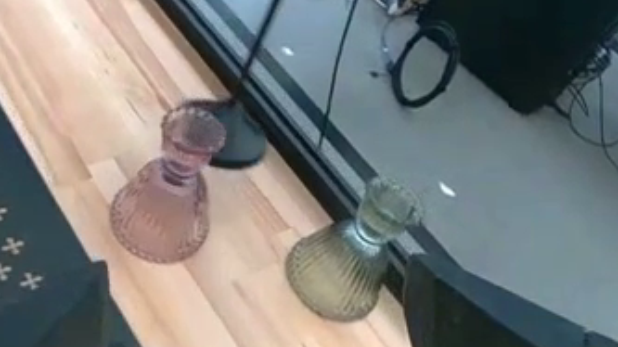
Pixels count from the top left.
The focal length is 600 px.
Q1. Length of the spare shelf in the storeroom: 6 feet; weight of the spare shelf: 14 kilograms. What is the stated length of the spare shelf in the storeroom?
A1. 6 feet

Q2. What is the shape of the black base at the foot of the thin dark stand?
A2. Round and flat

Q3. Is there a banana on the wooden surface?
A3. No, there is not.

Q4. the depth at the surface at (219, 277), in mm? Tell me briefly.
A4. 394 mm or so.

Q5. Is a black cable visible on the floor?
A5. Yes, it is.

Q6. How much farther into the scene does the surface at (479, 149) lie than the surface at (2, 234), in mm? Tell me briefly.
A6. The surface at (479, 149) is farther by 1981 mm.

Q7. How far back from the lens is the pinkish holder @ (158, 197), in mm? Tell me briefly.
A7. 379 mm, roughly.

